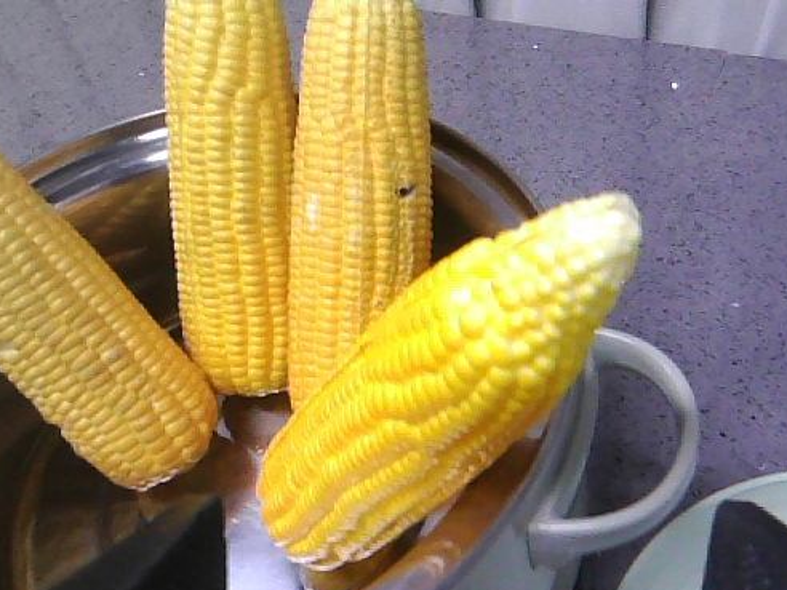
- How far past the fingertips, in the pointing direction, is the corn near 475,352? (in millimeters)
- About 57mm.
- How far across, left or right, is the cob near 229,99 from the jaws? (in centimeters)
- Left 8cm.
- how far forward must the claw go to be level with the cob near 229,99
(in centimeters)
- About 19cm.
